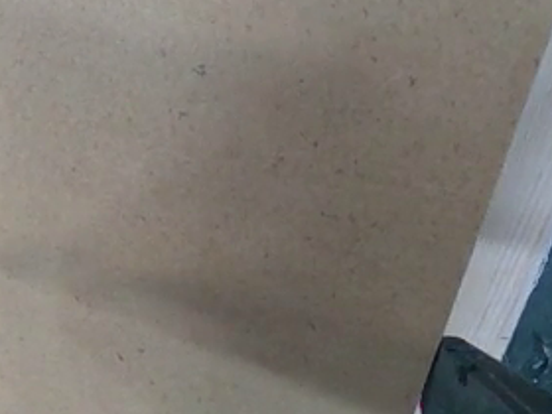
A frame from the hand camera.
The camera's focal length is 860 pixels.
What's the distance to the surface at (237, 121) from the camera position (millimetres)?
183 mm.
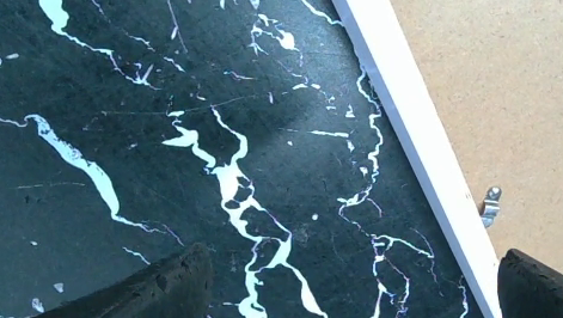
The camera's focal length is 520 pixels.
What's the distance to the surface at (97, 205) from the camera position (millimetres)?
219 mm.
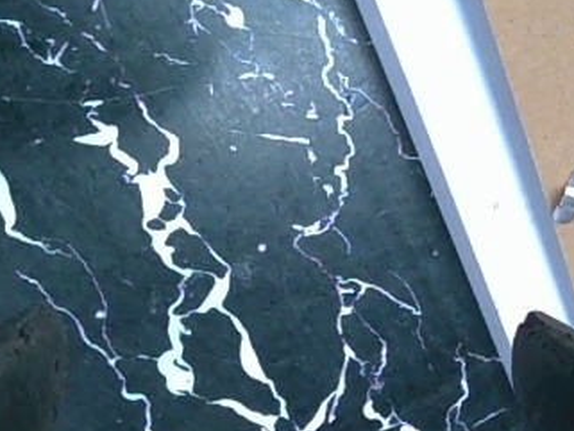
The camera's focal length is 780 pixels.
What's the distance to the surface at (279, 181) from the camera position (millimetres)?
273 mm.
